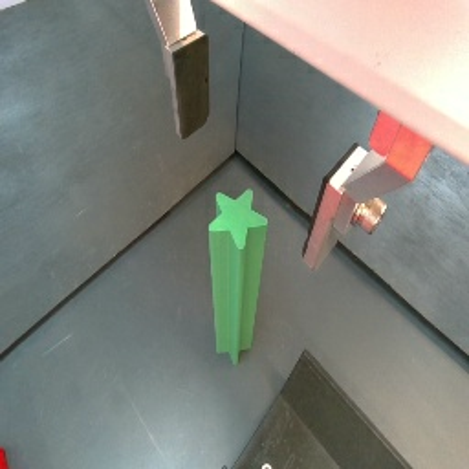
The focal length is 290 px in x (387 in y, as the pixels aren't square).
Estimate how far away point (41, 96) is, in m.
0.287
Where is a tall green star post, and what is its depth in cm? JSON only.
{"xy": [235, 279], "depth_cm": 18.3}
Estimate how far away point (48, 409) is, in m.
0.261
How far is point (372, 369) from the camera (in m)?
0.278
